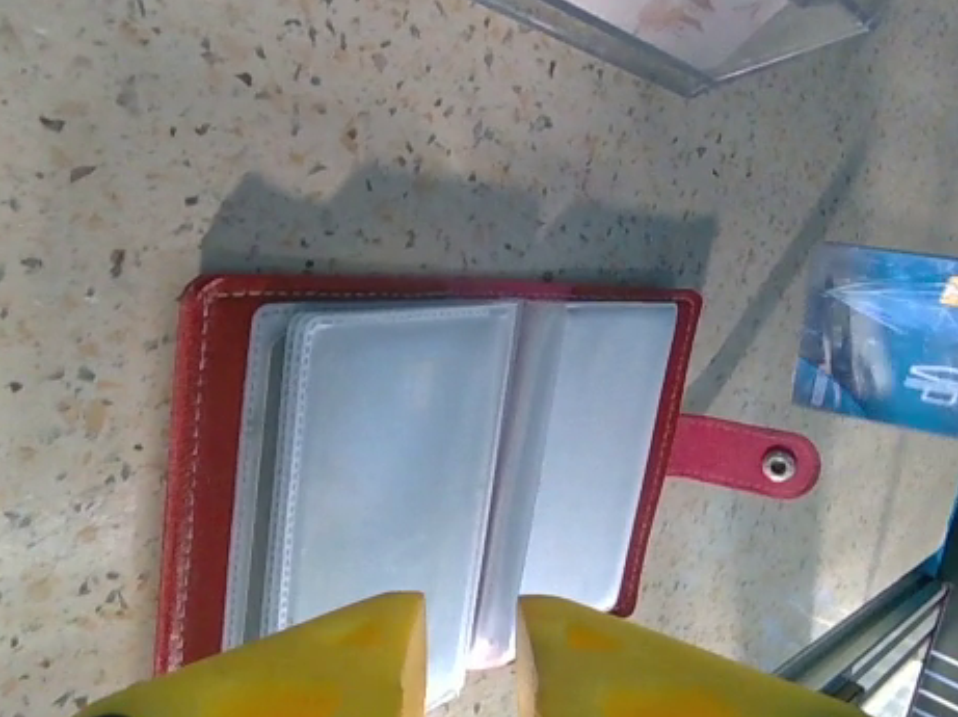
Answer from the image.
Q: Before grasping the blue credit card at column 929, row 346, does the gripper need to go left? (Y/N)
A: N.
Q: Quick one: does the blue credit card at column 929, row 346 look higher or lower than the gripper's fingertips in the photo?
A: Higher.
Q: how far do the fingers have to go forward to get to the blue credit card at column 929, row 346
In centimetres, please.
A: 8.9
